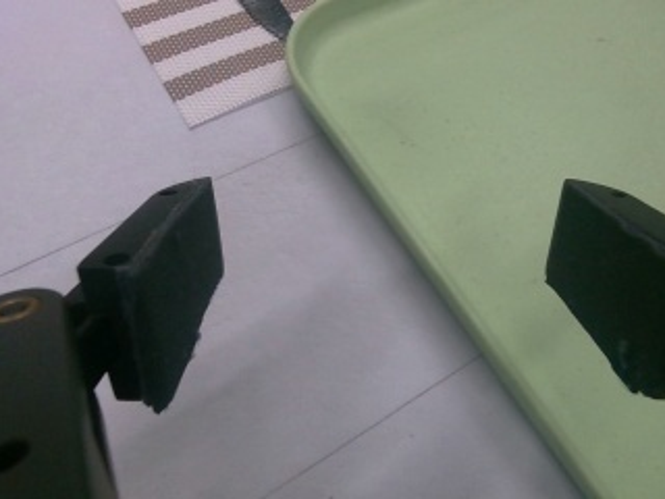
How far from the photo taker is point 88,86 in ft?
0.575

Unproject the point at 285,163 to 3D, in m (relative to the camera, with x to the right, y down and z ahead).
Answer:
(-0.016, -0.030, 0.158)

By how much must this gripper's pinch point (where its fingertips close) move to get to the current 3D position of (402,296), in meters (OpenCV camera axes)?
(0.011, 0.019, 0.030)

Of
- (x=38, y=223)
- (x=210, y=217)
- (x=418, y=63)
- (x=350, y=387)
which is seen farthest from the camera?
(x=418, y=63)

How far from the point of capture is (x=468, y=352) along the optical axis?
0.130 meters

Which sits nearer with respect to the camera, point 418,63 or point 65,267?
point 65,267

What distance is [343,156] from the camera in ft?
0.486

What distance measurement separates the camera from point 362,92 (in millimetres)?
167

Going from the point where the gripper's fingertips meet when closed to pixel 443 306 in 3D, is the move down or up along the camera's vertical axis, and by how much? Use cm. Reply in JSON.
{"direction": "down", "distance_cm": 2.2}

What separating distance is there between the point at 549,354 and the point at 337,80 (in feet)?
0.393

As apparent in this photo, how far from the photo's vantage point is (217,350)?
0.132 meters

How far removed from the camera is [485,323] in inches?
5.20

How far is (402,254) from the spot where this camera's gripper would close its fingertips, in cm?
3.8

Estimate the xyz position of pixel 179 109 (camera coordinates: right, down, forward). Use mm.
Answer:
(-56, -52, 169)

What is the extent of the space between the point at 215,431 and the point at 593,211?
0.353ft

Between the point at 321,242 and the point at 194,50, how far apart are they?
0.098 meters

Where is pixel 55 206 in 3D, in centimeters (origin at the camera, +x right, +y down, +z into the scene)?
(-9.2, -1.4, 15.4)

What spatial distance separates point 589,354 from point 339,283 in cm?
7.6

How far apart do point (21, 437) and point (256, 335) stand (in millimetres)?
84

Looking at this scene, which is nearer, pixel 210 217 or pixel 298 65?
pixel 210 217

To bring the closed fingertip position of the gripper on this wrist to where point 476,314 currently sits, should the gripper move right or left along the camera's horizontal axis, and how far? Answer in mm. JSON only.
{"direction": "right", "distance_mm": 29}

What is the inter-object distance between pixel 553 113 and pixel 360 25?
0.272 ft

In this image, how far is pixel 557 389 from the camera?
12.4 cm

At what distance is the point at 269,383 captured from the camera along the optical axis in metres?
0.128

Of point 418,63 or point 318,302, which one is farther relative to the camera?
point 418,63

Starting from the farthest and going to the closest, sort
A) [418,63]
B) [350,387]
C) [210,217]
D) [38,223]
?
[418,63] → [38,223] → [350,387] → [210,217]

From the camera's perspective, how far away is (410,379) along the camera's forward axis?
0.127m
